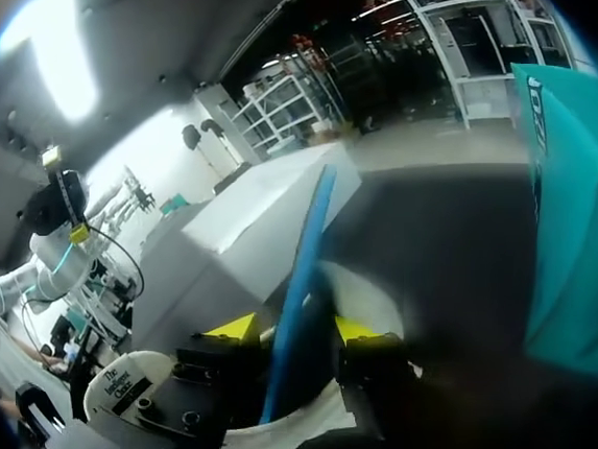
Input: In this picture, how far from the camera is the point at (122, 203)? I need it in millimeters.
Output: About 1846 millimeters
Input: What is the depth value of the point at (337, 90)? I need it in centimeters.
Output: About 300.5 centimeters
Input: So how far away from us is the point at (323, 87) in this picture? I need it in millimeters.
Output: About 2824 millimeters
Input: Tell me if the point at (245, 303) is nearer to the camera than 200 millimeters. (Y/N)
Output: N
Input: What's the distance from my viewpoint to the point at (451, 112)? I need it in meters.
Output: About 2.199 meters
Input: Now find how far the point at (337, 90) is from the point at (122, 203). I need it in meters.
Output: About 3.369 meters
